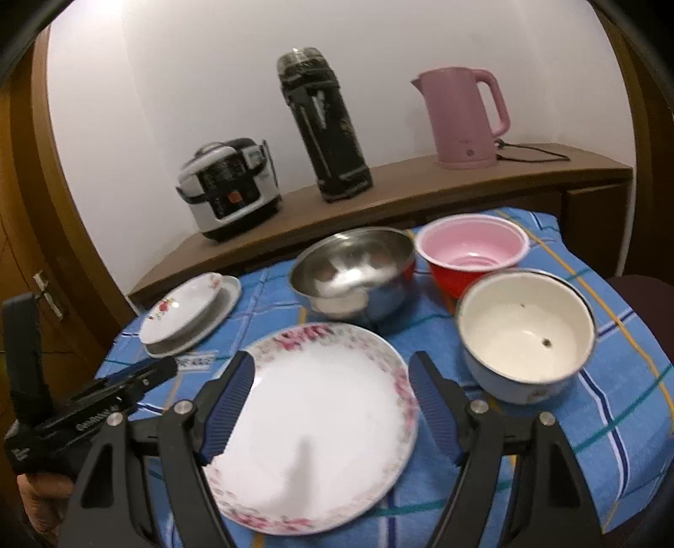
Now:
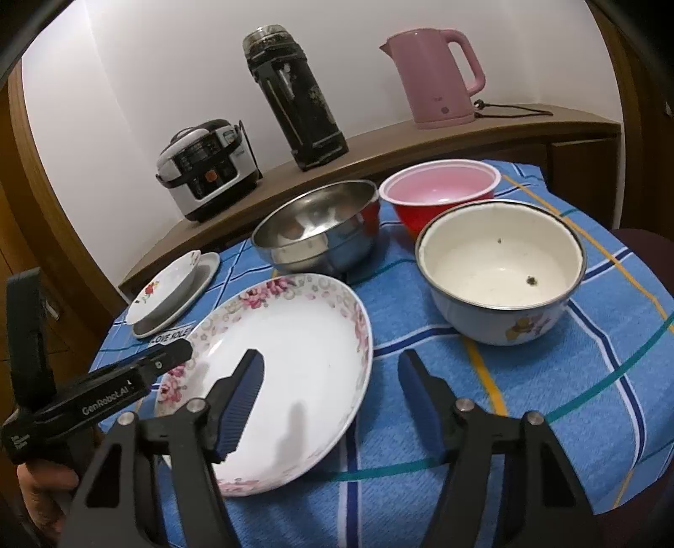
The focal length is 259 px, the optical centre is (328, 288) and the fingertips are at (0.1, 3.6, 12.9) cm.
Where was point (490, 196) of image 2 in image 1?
[519, 263]
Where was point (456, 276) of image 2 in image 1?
[483, 337]
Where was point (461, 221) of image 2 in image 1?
[493, 288]
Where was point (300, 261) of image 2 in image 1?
[341, 312]
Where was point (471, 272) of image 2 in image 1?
[496, 333]
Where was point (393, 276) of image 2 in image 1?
[425, 332]
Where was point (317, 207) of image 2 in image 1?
[351, 251]
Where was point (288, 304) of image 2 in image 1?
[324, 350]
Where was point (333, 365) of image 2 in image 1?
[373, 416]
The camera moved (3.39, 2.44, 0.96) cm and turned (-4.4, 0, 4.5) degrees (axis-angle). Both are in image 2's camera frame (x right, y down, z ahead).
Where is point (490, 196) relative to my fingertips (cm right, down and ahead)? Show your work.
Same point in image 1: (519, 263)
Lens distortion: too large to triangulate
Depth by eye ≈ 16.4 cm
Right of the camera ≈ 12.6 cm
Down from the camera ≈ -7.2 cm
From the fingertips = (right, down, depth) - fingertips = (12.6, -7.2, 16.4) - (0.1, 3.6, 12.9) = (12.5, -10.8, 3.5) cm
If I closed now, would that point be between the fingertips? no
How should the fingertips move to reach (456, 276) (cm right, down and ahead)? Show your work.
Same point in image 1: (483, 337)
Lens distortion: too large to triangulate
Depth by eye ≈ 16.5 cm
Right of the camera ≈ 8.9 cm
Down from the camera ≈ -0.9 cm
From the fingertips = (right, down, depth) - fingertips = (8.9, -0.9, 16.5) - (0.1, 3.6, 12.9) = (8.8, -4.5, 3.6) cm
If I closed now, would that point be between the fingertips? no
